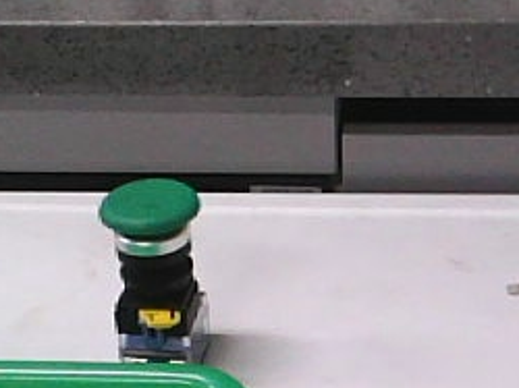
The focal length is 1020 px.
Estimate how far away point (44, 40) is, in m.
0.515
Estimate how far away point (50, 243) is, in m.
0.518
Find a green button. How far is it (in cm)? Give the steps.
Position in the image: (148, 208)
Opposite edges: (100, 208), (198, 208)
Apparent span = 198 − 100 = 98 px
Actual span ≈ 3.6 cm
Distance from the camera = focal length × actual span ÷ apparent span = 1020 × 3.6 ÷ 98 = 37.5 cm
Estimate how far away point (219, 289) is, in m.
0.476
